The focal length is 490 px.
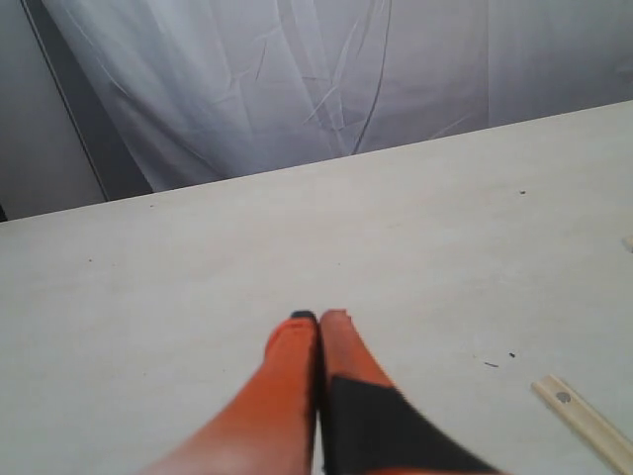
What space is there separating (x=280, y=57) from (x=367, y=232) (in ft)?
1.23

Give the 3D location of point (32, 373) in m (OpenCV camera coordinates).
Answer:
(-0.236, 0.132, 0.411)

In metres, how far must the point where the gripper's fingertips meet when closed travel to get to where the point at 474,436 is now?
0.23

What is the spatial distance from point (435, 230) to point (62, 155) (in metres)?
0.82

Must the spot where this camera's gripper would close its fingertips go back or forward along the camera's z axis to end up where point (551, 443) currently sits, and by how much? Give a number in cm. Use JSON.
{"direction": "forward", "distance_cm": 16.7}

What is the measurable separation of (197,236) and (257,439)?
51.6cm

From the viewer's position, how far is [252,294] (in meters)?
0.45

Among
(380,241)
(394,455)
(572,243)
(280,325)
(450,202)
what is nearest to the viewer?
(394,455)

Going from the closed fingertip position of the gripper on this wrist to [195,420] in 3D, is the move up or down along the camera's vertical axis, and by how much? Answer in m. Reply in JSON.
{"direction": "down", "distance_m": 0.111}

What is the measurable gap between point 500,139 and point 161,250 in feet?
1.51

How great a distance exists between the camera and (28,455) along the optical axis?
0.34m

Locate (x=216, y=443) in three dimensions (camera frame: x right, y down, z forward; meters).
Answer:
(-0.013, 0.030, 0.065)

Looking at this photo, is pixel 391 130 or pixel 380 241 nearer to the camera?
pixel 380 241

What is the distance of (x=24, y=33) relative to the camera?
2.904ft

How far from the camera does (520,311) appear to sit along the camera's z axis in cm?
38.0

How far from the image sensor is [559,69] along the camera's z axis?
2.574 ft

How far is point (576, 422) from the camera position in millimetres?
292

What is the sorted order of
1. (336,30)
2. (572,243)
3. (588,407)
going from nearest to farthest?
(588,407)
(572,243)
(336,30)

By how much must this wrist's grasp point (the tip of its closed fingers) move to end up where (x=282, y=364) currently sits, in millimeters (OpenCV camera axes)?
(-8, -5, -31)

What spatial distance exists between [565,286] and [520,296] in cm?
3.7

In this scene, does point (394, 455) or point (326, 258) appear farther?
point (326, 258)

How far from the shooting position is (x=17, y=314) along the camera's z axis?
1.614 feet

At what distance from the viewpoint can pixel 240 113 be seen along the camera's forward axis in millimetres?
806

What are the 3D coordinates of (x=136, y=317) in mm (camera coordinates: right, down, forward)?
(-165, 94, 454)

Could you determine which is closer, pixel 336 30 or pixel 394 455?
pixel 394 455

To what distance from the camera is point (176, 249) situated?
0.55 m

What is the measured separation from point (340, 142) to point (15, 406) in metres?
0.59
